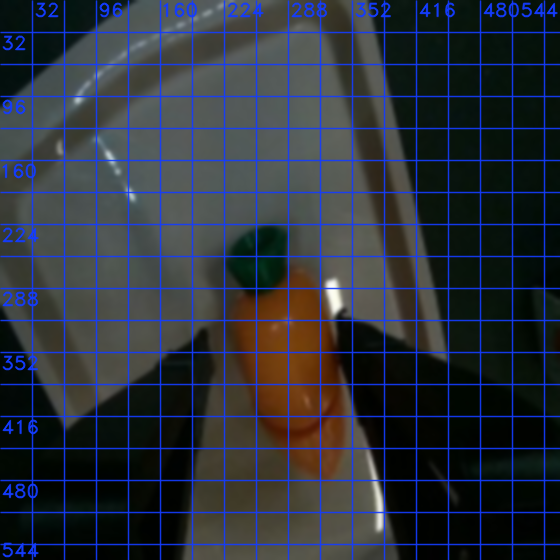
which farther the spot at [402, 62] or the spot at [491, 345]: the spot at [491, 345]
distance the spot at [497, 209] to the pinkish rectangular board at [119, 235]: 14.8 cm
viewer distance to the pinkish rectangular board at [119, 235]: 14.5 cm
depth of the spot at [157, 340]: 15.6 cm
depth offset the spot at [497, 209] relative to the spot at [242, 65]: 2.9 cm
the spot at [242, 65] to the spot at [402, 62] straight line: 5.7 cm
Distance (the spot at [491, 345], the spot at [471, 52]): 9.4 cm
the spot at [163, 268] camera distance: 15.0 cm
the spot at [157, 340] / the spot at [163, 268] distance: 2.2 cm
